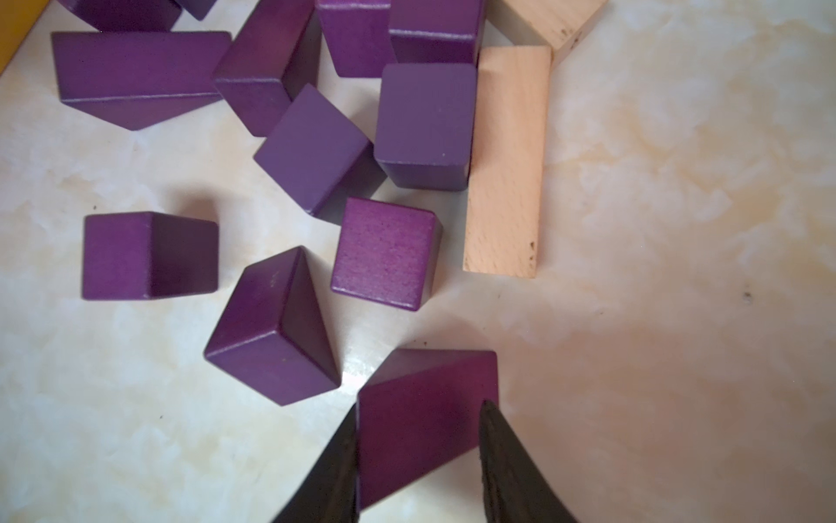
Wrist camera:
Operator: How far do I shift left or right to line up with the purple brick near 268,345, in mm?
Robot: Left 52 millimeters
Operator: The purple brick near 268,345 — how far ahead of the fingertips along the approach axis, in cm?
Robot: Approximately 1.1 centimeters
